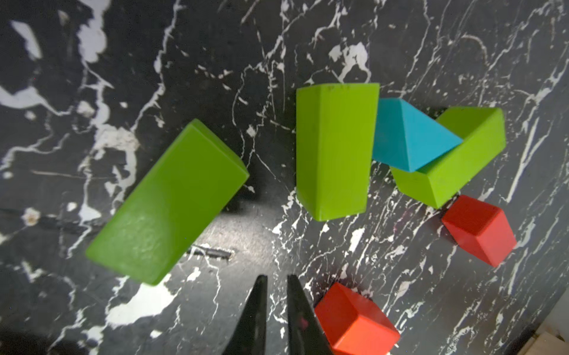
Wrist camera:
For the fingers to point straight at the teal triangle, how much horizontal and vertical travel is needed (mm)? right by 62, up by 60
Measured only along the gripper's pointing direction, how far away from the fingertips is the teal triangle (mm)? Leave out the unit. 32
